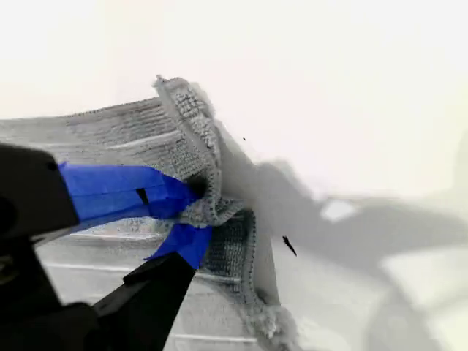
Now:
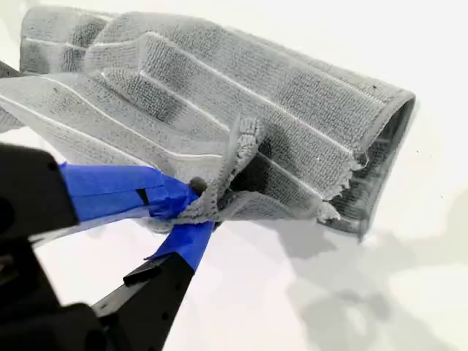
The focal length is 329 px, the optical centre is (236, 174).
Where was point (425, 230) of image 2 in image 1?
out of view
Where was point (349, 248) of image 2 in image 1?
out of view
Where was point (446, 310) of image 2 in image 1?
out of view
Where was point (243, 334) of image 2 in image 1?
out of view
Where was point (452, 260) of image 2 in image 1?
out of view
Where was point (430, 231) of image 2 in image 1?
out of view
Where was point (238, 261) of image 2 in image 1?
out of view
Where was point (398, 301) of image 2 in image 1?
out of view
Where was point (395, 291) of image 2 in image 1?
out of view
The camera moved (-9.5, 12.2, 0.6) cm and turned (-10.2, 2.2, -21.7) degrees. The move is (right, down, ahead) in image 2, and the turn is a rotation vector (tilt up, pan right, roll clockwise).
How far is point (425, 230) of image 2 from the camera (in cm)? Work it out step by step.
Match in image 1: out of view, so can't triangulate
Estimated depth ≈ 18.3 cm
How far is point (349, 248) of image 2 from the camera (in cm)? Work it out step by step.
Match in image 1: out of view, so can't triangulate
Estimated depth ≈ 20.5 cm
